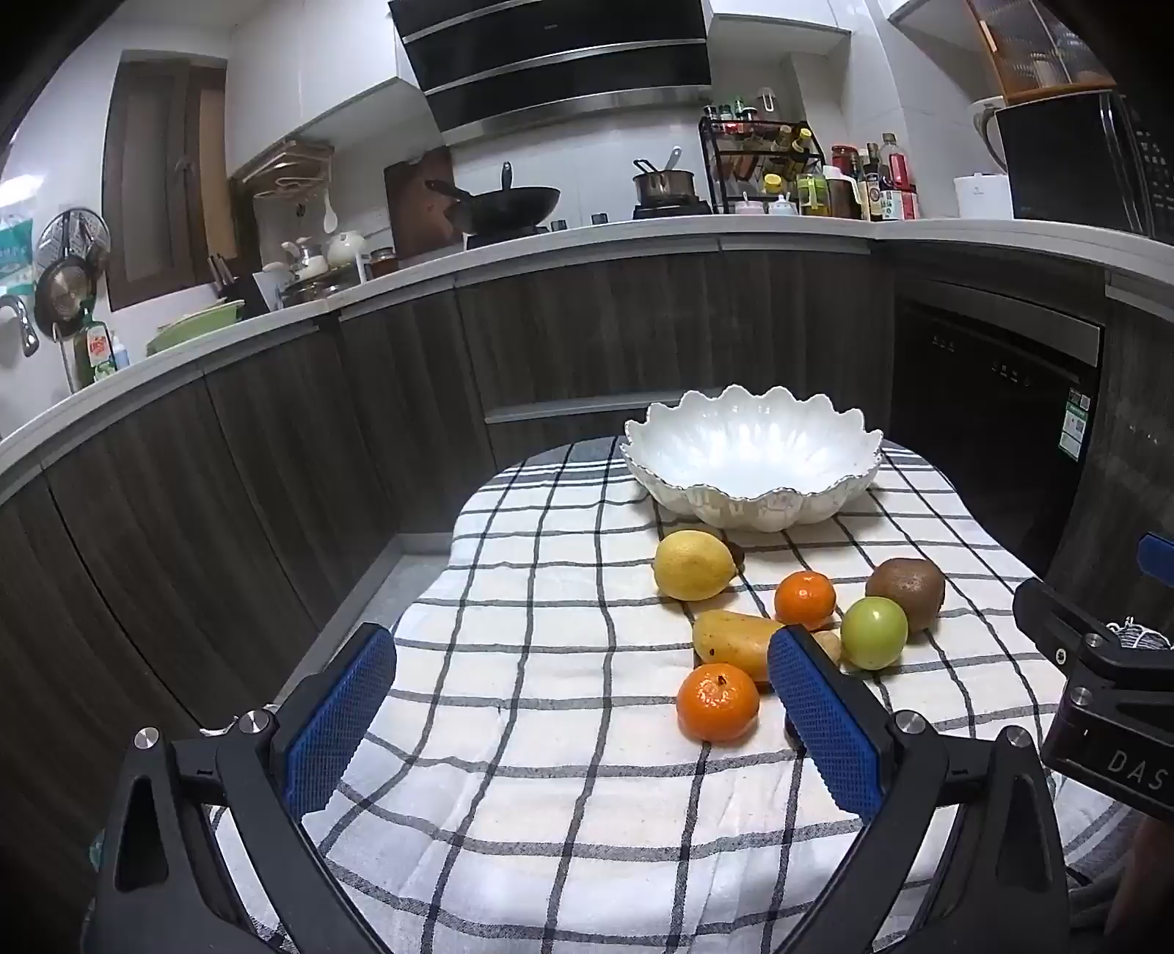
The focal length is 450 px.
Is the green apple the wrong answer to 'which is more to the right in this image, the green apple or the lemon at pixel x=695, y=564?'
A) yes
B) no
Answer: B
So that the arms' paths don't cross, which object should the right-hand arm in the image handle, the lemon or the green apple?
A) the lemon
B) the green apple
Answer: B
What sign is the kiwi's horizontal offset from centre if leftward counts as positive, positive or negative?
A) negative
B) positive
Answer: A
Facing the lens head-on, would the kiwi be off to your left or right?
A) left
B) right
Answer: A
